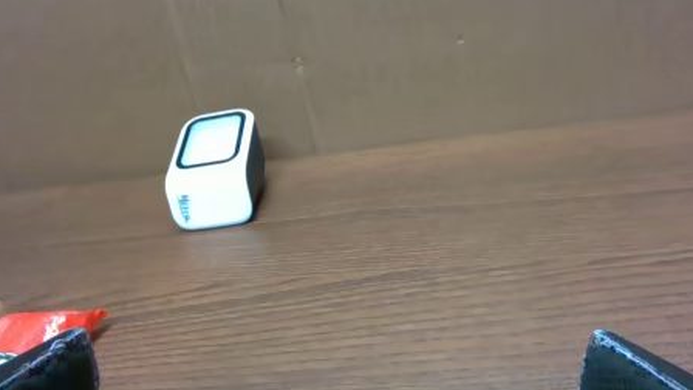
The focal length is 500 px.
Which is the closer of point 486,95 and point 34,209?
point 486,95

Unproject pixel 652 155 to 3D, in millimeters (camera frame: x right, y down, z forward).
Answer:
(301, -39, 495)

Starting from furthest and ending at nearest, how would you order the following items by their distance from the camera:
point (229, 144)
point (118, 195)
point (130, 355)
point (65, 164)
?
point (65, 164) > point (118, 195) > point (229, 144) > point (130, 355)

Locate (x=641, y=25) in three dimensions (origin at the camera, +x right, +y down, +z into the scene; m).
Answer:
(0.315, -0.181, 0.531)

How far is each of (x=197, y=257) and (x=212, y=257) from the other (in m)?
0.02

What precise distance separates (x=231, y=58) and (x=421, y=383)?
45.8 centimetres

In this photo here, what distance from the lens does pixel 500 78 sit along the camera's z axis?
581 millimetres

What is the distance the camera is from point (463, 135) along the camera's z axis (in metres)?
0.62

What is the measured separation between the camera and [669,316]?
322 mm

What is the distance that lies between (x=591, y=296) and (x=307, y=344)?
200 millimetres

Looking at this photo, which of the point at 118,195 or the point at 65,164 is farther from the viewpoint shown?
the point at 65,164

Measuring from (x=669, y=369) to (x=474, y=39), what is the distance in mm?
536

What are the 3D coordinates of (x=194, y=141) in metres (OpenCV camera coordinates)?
(-0.170, -0.060, 0.555)

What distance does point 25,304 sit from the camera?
1.558ft

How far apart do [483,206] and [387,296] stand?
0.14 metres

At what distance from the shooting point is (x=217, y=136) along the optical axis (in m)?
0.55

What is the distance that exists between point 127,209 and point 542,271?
1.590 feet

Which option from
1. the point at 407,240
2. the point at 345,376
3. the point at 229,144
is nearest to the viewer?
the point at 345,376

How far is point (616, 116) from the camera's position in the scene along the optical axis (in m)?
0.58

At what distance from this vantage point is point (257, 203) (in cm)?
56.7

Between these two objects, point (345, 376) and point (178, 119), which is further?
point (178, 119)

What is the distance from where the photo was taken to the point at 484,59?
573mm

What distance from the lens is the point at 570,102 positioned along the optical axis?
0.58 metres
